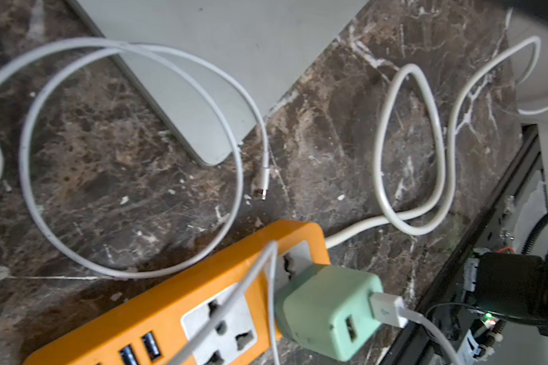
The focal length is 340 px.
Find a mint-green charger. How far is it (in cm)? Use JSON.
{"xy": [327, 312], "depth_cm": 15.1}
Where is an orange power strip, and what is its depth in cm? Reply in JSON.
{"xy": [131, 337], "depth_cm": 13.9}
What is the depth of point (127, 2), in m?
0.150
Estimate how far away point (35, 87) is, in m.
0.141
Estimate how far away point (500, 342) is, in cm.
46.9
